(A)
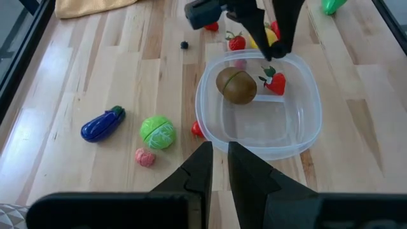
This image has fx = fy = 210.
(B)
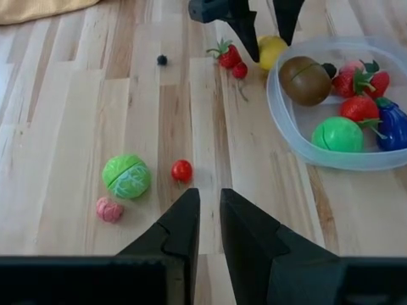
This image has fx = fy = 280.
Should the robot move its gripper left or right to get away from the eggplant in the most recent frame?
left

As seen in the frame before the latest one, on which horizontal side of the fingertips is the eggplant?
left

